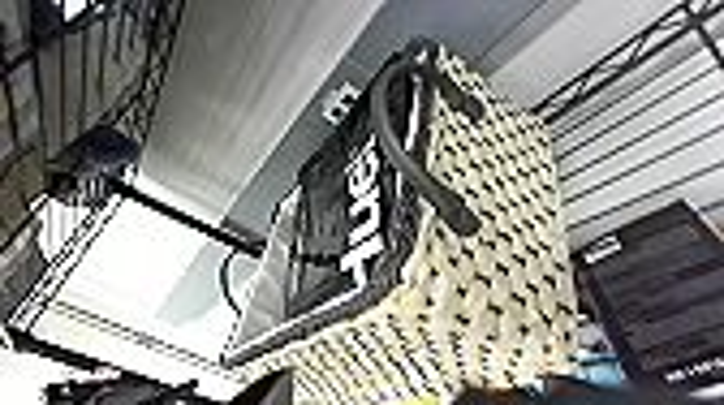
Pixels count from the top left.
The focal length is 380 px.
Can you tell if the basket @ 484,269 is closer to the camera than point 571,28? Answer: yep
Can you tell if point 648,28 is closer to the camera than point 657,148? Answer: yep
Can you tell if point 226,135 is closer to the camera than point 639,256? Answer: nope
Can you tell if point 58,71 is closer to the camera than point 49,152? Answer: yep
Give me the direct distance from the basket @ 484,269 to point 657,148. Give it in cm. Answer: 41.5 centimetres
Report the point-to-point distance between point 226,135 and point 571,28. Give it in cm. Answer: 55.1 centimetres
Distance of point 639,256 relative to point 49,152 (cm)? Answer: 73.2 centimetres
